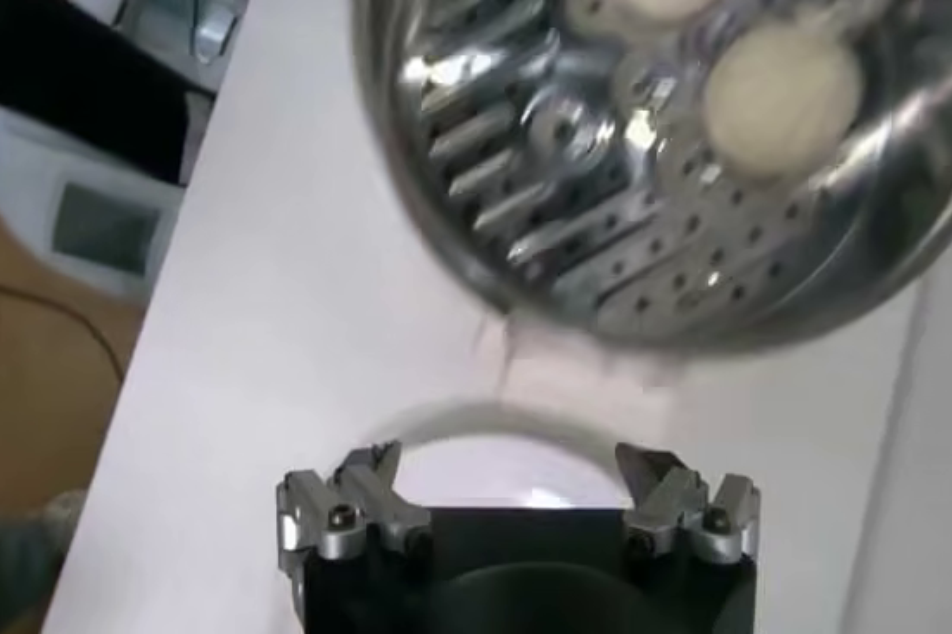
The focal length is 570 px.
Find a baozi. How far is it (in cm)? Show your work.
Location: (783, 101)
Edge pixels: (727, 50), (834, 146)
Span in pixels = √((834 − 727)² + (146 − 50)²) = 144 px
True span ≈ 7.3 cm
Depth = focal length × true span ÷ span in pixels = 570 × 7.3 ÷ 144 = 28.9 cm
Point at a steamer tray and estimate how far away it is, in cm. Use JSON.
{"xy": [615, 242], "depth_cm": 31.2}
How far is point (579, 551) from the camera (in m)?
0.150
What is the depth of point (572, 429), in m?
0.450
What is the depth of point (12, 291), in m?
1.157
